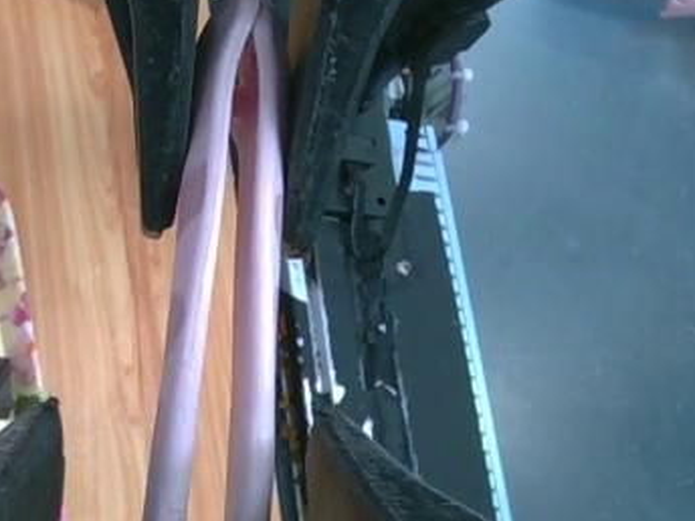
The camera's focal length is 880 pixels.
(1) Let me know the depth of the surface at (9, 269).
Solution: 381 mm
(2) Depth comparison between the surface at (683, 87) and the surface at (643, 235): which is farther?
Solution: the surface at (683, 87)
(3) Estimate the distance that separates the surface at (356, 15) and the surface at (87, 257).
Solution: 316 mm
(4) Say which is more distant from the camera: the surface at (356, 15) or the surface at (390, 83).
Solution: the surface at (390, 83)
